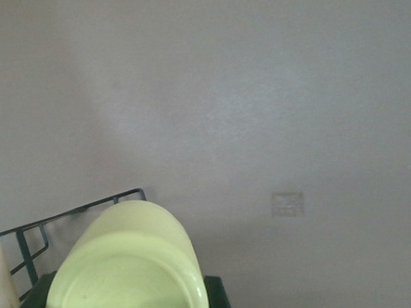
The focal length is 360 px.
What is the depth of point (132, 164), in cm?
35.3
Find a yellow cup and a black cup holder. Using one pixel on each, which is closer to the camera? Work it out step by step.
Yellow cup: at (127, 304), depth ≈ 13.2 cm
Black cup holder: at (57, 221), depth ≈ 35.7 cm
Depths: 13.2 < 35.7
Closer to the camera: yellow cup
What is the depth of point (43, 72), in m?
0.37
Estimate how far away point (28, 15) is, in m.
0.37
